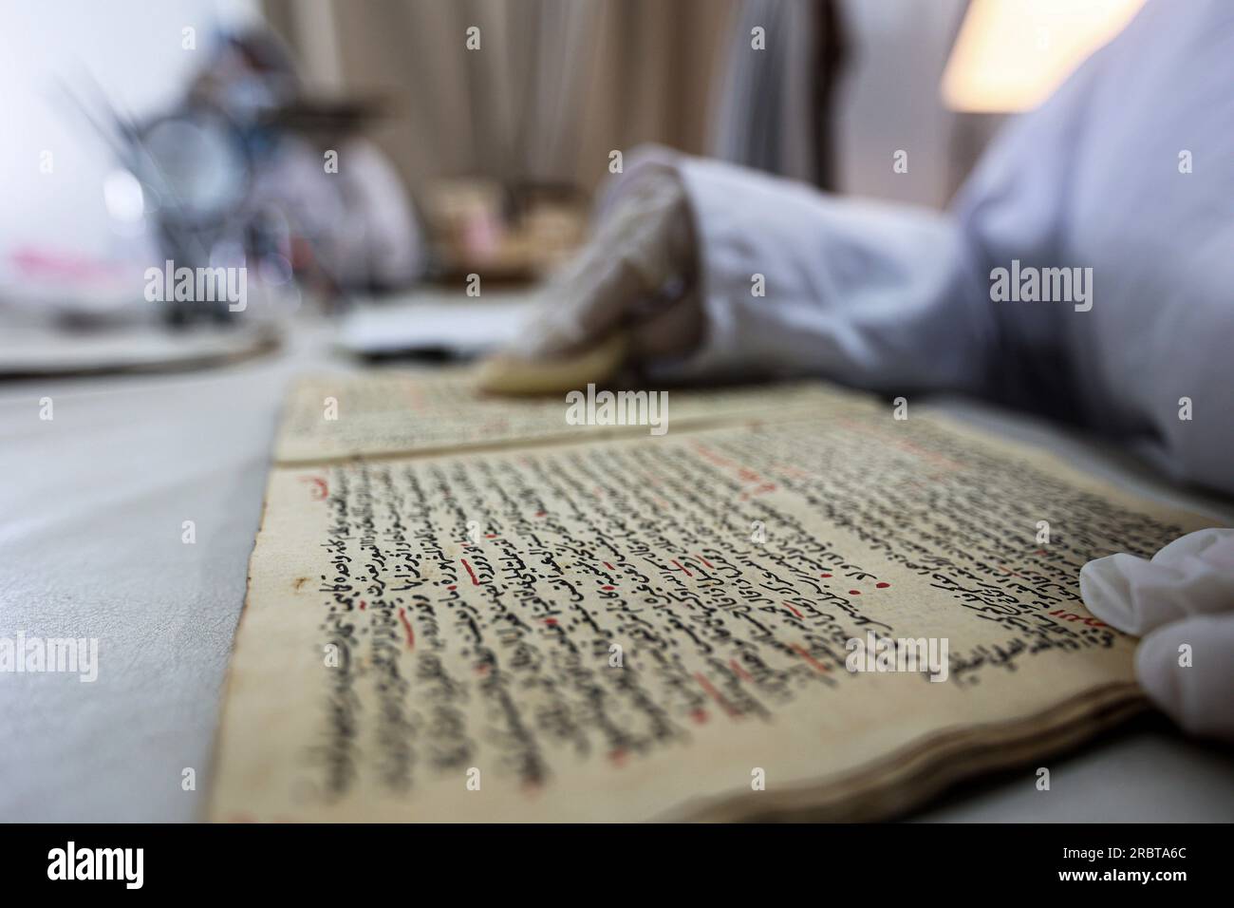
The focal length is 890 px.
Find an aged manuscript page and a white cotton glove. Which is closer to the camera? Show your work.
Aged manuscript page: at (662, 612), depth ≈ 19.4 cm
White cotton glove: at (627, 280), depth ≈ 40.1 cm
Depths: 19.4 < 40.1
Closer to the camera: aged manuscript page
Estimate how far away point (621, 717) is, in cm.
16.0
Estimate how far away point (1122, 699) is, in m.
0.17
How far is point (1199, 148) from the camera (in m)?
0.29
